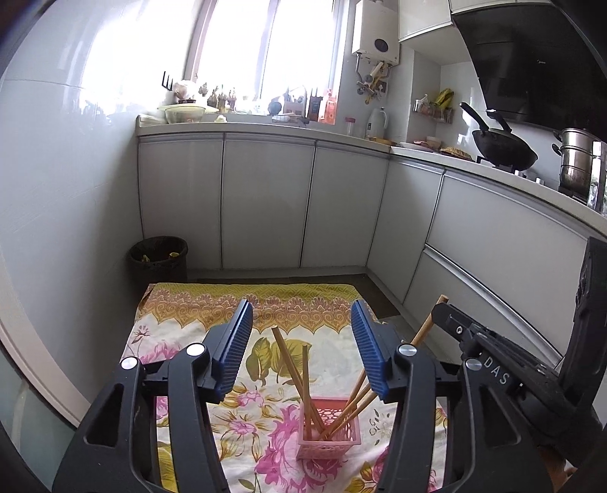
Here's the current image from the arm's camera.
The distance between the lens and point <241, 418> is 30.4 centimetres.
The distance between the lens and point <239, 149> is 90.6 centimetres.
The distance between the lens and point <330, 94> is 142.7 centimetres.
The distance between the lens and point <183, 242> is 89.1 centimetres.
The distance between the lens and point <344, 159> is 104.6 centimetres.
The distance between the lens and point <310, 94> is 137.5 centimetres.
